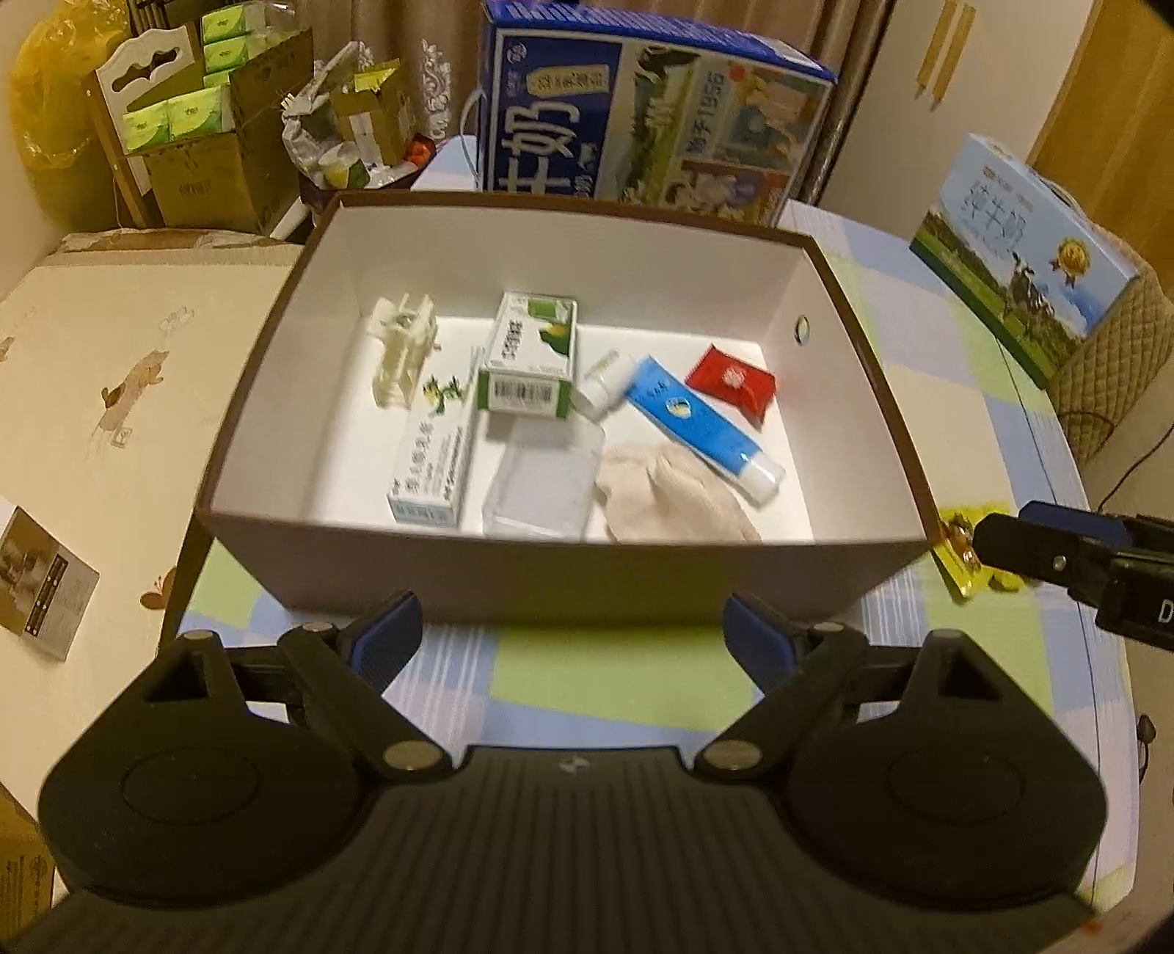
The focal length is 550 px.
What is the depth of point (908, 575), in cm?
34.0
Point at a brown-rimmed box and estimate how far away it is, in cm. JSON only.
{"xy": [633, 266], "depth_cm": 37.7}
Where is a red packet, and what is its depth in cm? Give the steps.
Position in the image: (719, 376)
Endpoints: (699, 362), (769, 403)
Size in pixels = √((769 - 699)² + (403 - 362)²) = 81 px
True size ≈ 6.2 cm
Depth = focal length × true size / size in pixels = 550 × 6.2 / 81 = 42.1 cm
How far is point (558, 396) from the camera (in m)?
0.32
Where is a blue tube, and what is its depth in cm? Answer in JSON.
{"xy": [679, 409], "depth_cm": 38.5}
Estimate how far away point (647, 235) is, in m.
0.35
